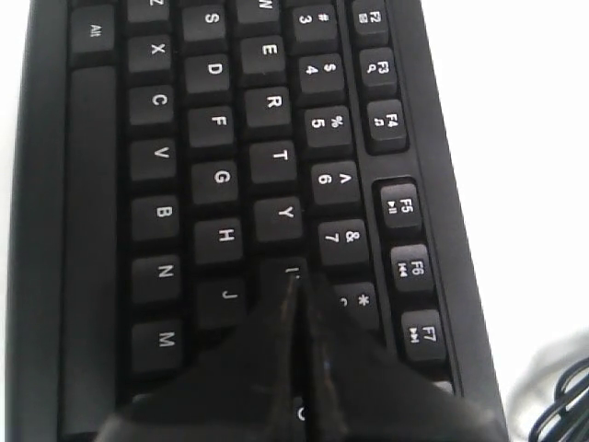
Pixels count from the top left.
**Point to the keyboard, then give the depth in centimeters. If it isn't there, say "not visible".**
(213, 176), 14.4cm

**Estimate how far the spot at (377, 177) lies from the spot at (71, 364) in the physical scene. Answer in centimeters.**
10.7

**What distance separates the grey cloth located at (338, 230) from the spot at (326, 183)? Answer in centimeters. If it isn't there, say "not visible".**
not visible

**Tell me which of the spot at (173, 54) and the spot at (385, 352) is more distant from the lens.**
spot at (173, 54)

